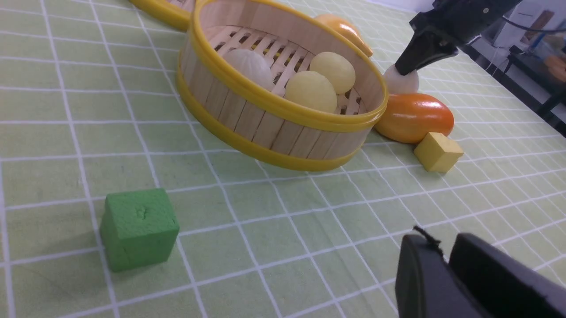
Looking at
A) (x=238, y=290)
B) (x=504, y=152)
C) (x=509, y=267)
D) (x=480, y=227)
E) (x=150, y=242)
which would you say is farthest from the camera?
(x=504, y=152)

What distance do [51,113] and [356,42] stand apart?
46.1cm

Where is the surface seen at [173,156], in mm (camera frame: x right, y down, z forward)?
(-91, -6, 325)

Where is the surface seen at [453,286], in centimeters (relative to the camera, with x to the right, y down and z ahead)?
(3.7, 2.7, 8.9)

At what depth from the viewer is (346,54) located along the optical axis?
48.6 cm

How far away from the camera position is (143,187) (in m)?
0.29

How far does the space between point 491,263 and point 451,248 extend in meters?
0.32

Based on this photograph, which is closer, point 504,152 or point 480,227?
point 480,227

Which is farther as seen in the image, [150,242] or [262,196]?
[262,196]

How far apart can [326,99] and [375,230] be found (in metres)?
0.13

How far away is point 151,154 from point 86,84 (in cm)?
9.2

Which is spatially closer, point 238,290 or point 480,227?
point 238,290

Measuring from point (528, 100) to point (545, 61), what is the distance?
0.597ft

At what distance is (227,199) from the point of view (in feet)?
1.04

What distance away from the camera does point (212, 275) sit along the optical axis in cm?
26.5

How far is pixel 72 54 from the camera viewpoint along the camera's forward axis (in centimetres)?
36.2

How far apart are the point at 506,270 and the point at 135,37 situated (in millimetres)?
419

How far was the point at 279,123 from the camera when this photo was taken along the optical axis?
13.37 inches

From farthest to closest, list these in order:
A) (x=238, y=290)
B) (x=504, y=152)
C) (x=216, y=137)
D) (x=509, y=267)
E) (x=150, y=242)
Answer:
(x=504, y=152), (x=216, y=137), (x=238, y=290), (x=150, y=242), (x=509, y=267)

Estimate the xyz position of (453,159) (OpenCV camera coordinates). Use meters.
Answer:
(0.195, -0.006, 0.467)

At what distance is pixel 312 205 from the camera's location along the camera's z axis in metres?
0.35

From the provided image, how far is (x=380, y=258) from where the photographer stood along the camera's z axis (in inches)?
13.35

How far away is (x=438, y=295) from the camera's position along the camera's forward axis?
86 millimetres
